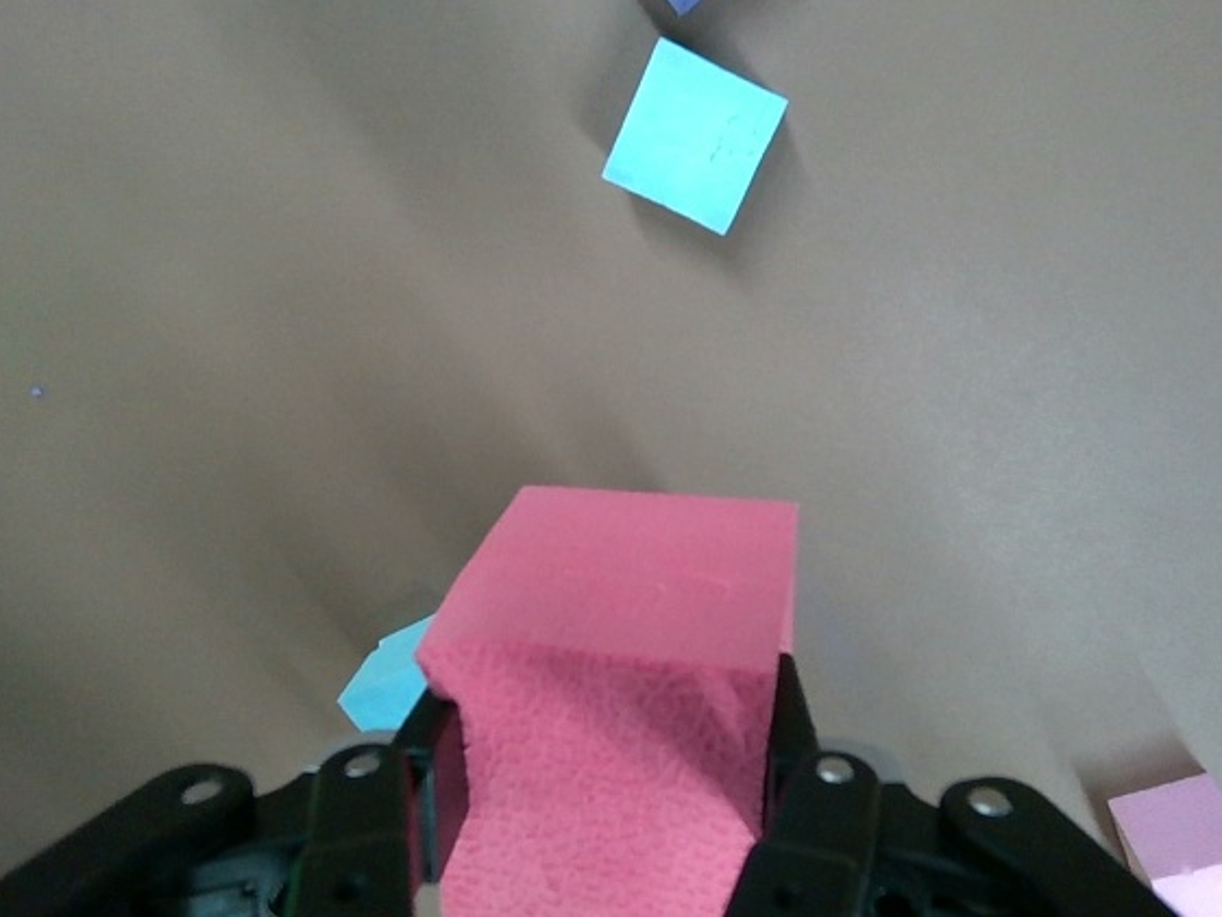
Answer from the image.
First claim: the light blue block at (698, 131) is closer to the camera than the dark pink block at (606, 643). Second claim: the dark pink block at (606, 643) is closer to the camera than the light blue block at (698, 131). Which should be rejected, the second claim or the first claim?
the first claim

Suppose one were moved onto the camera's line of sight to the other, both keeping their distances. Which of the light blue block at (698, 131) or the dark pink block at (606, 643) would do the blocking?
the dark pink block

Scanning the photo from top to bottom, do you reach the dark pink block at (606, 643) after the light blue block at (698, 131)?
yes

